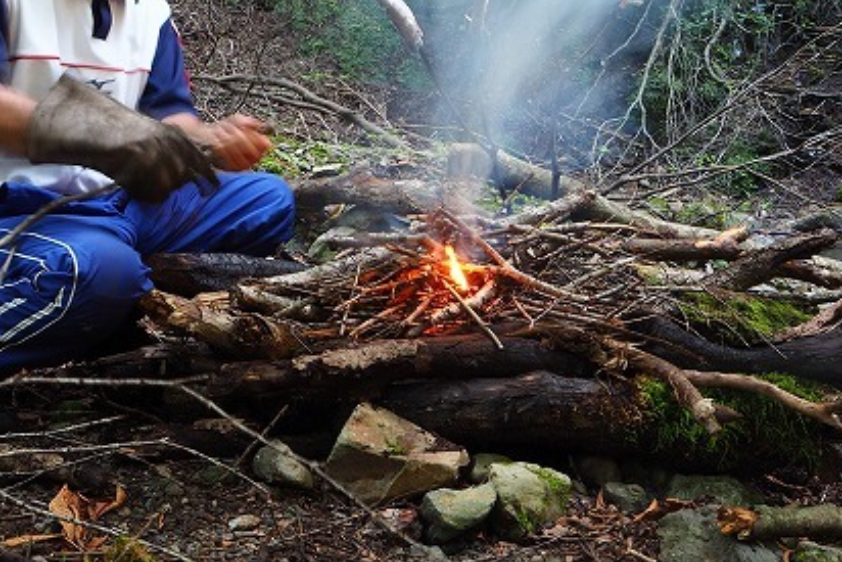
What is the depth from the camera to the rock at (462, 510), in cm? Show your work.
Opposite edges: (418, 507), (495, 507)
Actual span across the line of sight ≈ 19.6 cm
Span in the image = 495 - 418 = 77 px
Focal length ≈ 1130 px
Distance = focal length * actual span / span in the image = 1130 * 19.6 / 77 = 287.6 cm
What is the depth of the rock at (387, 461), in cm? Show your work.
Opposite edges: (342, 426), (455, 484)
Actual span across the line of sight ≈ 34.7 cm
Span in the image = sqrt((455 - 342)^2 + (484 - 426)^2) = 127 px
Distance = focal length * actual span / span in the image = 1130 * 34.7 / 127 = 308.7 cm
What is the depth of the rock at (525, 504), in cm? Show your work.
Opposite edges: (488, 481), (571, 481)
Actual span across the line of sight ≈ 22.1 cm
Span in the image = 571 - 488 = 83 px
Distance = focal length * actual span / span in the image = 1130 * 22.1 / 83 = 300.9 cm
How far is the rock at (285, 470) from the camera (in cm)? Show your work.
Opposite edges: (253, 458), (319, 482)
Actual span across the line of sight ≈ 19.7 cm
Span in the image = sqrt((319 - 253)^2 + (482 - 458)^2) = 70 px
Distance = focal length * actual span / span in the image = 1130 * 19.7 / 70 = 318.0 cm
